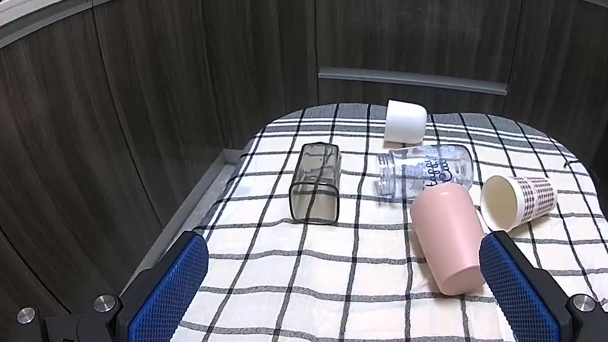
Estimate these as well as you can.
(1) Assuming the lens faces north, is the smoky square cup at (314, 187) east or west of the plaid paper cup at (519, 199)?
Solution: west
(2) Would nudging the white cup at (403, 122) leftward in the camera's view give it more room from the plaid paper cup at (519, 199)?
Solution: yes
